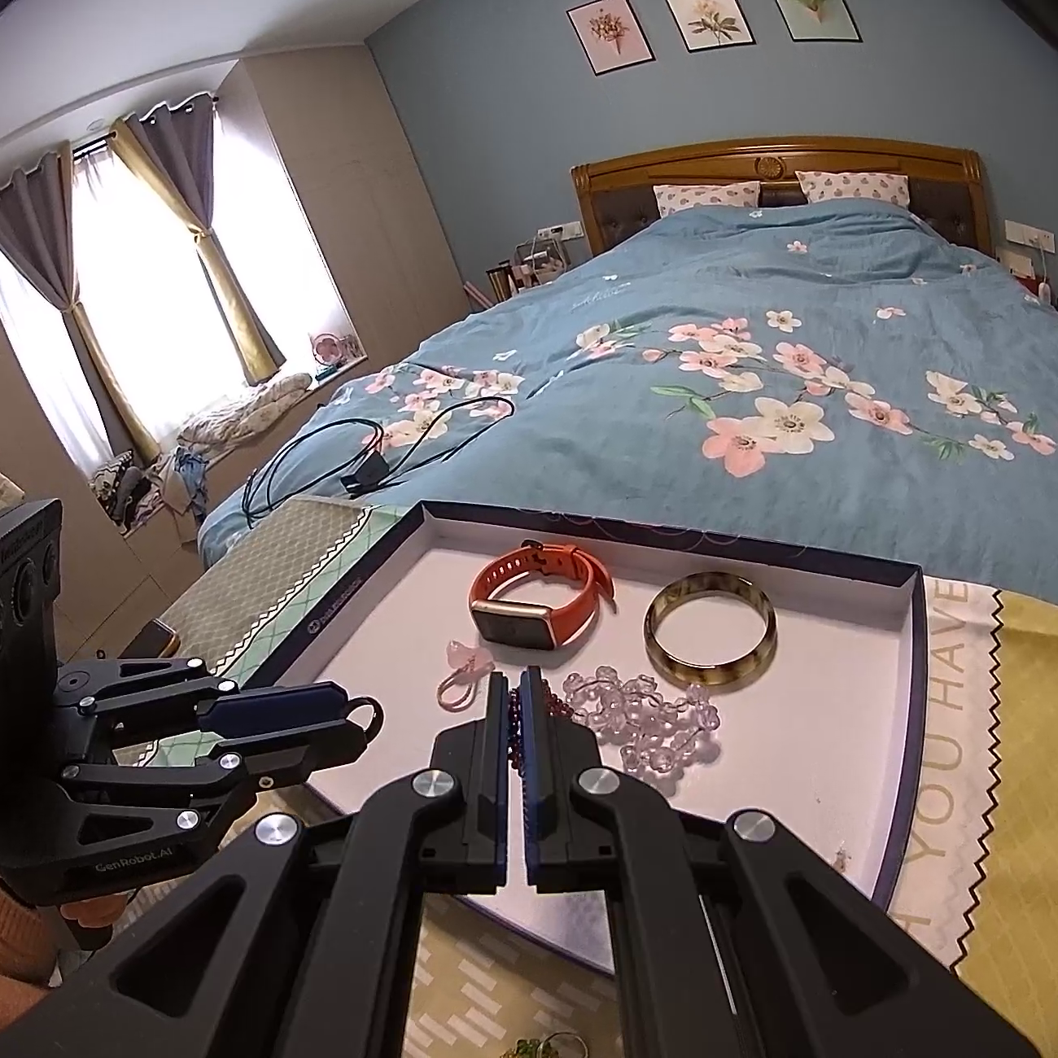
Operator: Does the orange watch surpass 10cm in width?
A. Yes
B. No
Robot: B
Operator: which is nearer, the cloth at x=906, y=409 or the tray at x=820, y=744
A. the tray
B. the cloth
Robot: A
Operator: how far is it the cloth at x=906, y=409 to the tray at x=820, y=744
A. 178cm
B. 335cm
C. 95cm
D. 51cm
Robot: D
